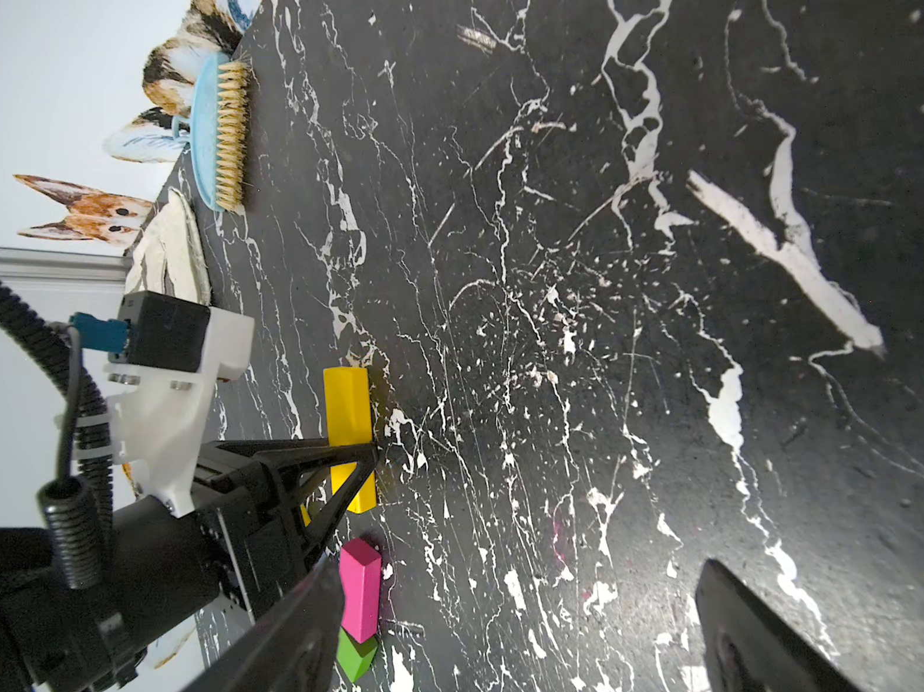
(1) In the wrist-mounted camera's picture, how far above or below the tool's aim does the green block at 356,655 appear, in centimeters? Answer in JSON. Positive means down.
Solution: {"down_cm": 21.8}
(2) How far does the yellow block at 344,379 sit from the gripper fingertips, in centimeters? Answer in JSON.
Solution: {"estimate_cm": 20.1}
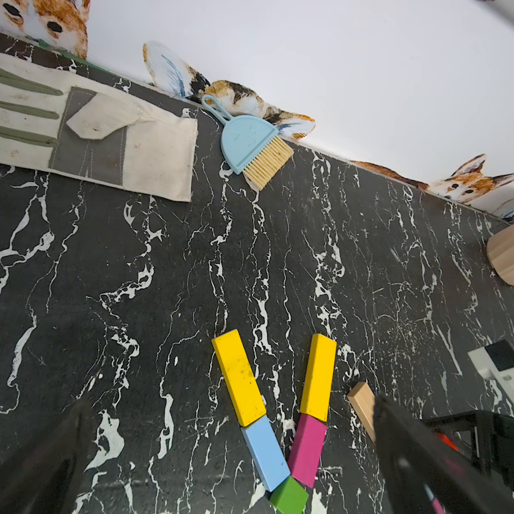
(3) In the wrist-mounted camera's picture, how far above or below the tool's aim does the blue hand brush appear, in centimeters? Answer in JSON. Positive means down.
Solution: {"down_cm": -1.5}
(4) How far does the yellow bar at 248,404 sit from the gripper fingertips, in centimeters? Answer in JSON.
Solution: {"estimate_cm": 23.4}
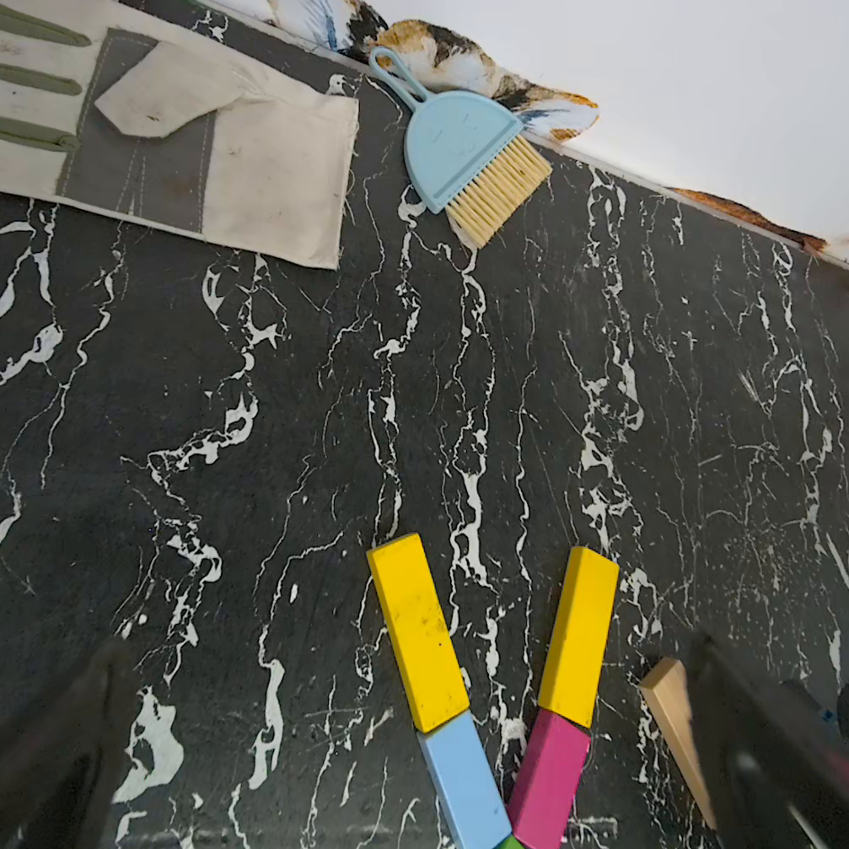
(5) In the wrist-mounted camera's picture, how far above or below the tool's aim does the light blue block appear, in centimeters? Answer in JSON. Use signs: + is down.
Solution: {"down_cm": 22.1}
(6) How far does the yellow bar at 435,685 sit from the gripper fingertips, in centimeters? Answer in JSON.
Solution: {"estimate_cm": 23.9}
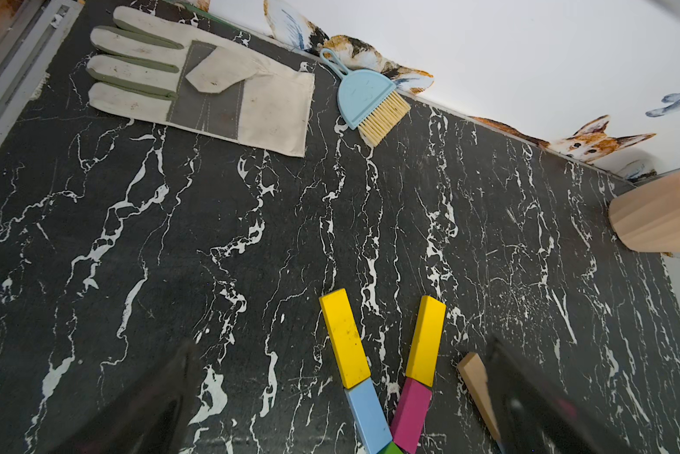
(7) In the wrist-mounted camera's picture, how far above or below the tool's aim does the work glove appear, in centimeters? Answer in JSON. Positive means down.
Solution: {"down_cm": -4.1}
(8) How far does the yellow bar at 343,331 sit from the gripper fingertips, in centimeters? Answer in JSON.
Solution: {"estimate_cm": 24.3}
